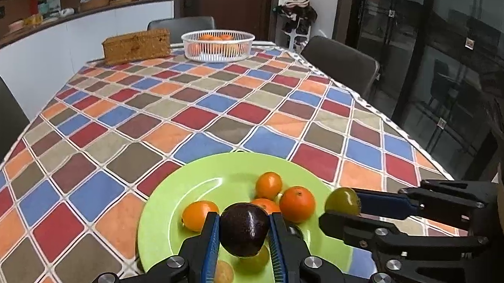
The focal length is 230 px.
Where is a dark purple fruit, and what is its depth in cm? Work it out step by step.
Pixel: (244, 230)
Edges: (244, 202), (244, 257)
Size in the image = 257 - 202 = 55 px
Real size ≈ 2.8 cm
Depth = focal length * real size / size in the image = 230 * 2.8 / 55 = 11.7 cm
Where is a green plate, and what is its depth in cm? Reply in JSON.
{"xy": [186, 190], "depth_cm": 25.7}
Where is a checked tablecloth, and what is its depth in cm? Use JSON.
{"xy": [170, 114], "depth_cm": 41.8}
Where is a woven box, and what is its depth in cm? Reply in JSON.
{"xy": [137, 45], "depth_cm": 68.8}
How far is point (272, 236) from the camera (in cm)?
10.5
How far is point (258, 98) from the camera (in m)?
0.494
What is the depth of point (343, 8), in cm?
140.8
